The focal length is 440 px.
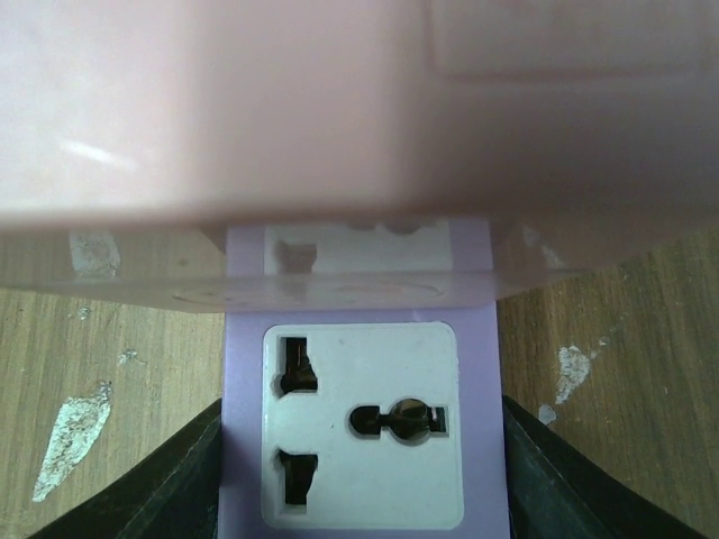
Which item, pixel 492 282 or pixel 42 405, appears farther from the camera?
pixel 42 405

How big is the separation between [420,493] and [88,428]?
8.8 centimetres

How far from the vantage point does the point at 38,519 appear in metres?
0.107

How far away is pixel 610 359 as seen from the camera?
4.10 inches

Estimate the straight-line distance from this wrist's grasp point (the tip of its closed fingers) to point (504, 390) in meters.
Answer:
0.035

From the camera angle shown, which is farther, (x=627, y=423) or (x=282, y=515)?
(x=627, y=423)

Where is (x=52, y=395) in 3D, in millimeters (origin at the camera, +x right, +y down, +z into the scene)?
(-81, 33, 114)

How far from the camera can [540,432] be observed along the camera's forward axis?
0.074 m

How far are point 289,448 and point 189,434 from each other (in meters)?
0.017

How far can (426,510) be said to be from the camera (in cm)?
7.3

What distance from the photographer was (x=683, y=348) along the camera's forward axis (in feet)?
0.338

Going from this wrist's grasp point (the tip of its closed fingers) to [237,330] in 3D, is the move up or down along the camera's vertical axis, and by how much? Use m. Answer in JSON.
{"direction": "up", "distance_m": 0.022}

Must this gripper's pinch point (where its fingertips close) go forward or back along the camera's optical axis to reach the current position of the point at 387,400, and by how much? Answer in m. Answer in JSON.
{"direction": "back", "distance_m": 0.019}

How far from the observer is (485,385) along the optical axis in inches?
3.04

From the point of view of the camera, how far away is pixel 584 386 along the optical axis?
0.339 ft

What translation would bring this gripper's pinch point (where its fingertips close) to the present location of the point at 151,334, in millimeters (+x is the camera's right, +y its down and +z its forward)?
(-56, -16, 19)

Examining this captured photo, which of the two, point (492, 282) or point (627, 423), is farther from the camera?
point (627, 423)

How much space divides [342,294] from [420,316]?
21 millimetres

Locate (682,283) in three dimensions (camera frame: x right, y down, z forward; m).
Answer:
(0.079, 0.003, 0.107)

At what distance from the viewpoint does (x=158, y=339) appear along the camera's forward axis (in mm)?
115

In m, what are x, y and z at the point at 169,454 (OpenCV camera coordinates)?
(-0.030, 0.029, 0.068)

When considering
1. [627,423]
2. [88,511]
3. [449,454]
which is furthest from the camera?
[627,423]

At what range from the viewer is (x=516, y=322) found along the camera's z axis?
0.108 meters

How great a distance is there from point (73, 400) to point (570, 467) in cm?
11.6

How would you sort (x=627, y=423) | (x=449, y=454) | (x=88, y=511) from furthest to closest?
(x=627, y=423) → (x=449, y=454) → (x=88, y=511)
